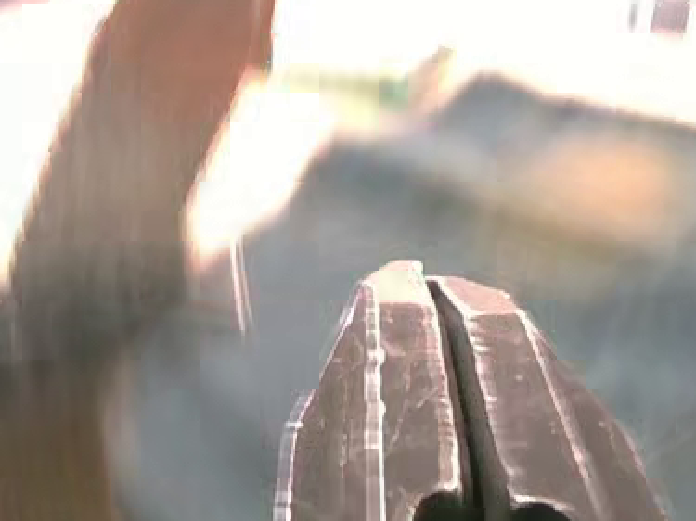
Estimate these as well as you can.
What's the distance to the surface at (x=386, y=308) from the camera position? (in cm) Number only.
7.8
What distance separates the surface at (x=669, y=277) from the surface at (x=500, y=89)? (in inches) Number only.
8.2
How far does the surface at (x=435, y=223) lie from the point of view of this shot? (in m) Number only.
0.344
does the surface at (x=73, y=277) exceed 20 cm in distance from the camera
No
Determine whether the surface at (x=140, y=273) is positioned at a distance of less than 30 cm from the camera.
Yes
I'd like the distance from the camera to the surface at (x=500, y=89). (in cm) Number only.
46.1
